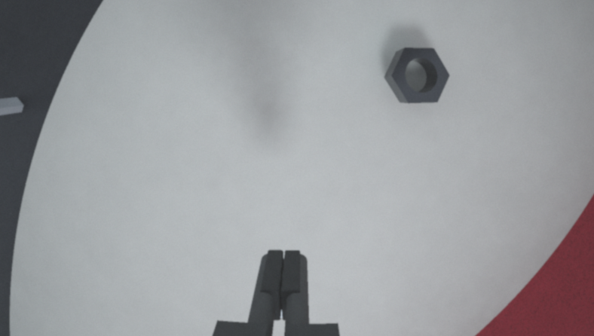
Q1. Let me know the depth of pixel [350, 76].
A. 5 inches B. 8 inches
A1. B

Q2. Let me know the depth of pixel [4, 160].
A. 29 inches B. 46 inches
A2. B

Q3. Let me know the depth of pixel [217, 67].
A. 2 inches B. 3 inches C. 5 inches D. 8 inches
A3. D

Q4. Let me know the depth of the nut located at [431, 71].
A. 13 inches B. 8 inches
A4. B

